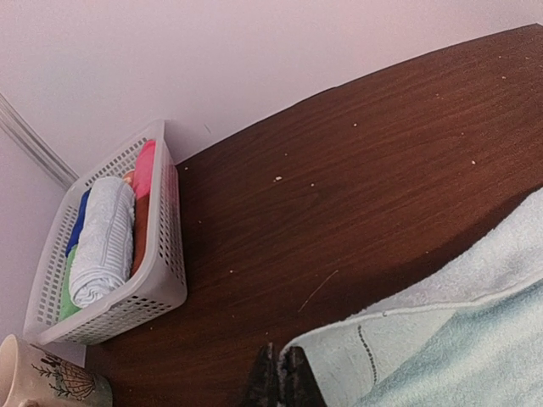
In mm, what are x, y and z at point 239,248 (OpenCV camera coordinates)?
(-47, 43, 337)

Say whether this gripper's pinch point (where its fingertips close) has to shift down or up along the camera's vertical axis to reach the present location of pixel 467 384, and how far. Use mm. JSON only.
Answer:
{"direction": "down", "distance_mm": 85}

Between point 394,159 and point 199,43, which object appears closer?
point 394,159

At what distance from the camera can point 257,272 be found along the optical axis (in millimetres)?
305

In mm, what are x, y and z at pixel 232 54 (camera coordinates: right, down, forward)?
(-76, -259, 417)

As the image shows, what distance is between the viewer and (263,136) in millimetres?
467

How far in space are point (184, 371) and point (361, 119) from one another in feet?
1.31

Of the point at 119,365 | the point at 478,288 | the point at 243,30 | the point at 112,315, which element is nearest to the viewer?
the point at 478,288

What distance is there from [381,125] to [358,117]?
0.145 feet

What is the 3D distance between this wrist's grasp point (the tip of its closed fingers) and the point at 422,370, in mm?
163

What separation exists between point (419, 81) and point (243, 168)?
0.33m

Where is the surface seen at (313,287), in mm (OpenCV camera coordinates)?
(33, 72, 269)

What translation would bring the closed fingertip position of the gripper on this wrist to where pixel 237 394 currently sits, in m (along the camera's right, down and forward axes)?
(-0.039, 0.117, 0.134)

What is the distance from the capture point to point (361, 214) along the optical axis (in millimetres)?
297

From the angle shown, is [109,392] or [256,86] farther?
[256,86]

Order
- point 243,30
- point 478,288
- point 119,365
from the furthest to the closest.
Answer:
point 243,30 > point 119,365 > point 478,288

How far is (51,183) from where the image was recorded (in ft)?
1.50

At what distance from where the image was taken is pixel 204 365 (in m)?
0.26

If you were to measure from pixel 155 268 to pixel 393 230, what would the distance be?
0.772ft

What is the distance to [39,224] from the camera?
1.311ft

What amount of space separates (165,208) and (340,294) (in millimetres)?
231

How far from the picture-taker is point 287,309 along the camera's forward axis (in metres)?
0.27

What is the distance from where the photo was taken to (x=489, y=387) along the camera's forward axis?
15.4 cm

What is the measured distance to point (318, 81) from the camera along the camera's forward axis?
474 mm

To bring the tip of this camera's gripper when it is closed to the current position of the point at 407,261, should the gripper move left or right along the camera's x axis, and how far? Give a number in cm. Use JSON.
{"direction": "right", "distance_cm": 11.8}

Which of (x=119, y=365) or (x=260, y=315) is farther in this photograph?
(x=119, y=365)

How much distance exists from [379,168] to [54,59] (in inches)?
21.48
